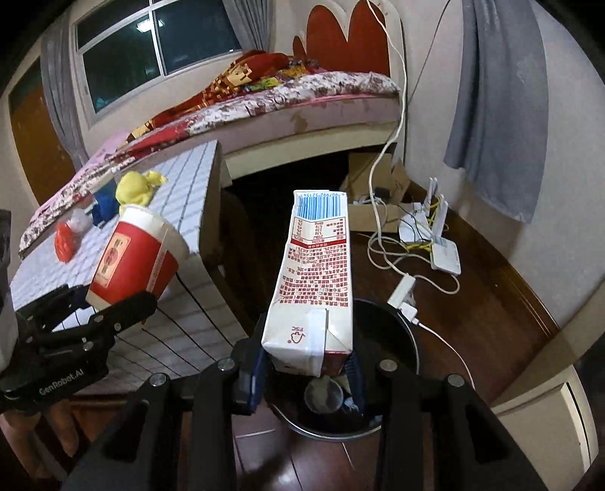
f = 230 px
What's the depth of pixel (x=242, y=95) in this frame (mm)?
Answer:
About 1124 millimeters from the camera.
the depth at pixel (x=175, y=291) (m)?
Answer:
Its depth is about 0.213 meters.
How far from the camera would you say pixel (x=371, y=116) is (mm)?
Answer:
Roughly 724 millimeters from the viewpoint.
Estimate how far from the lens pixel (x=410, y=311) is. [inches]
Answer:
I'd estimate 20.9 inches.
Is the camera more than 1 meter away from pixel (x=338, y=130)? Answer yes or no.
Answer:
no
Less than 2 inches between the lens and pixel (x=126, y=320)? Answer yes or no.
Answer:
no
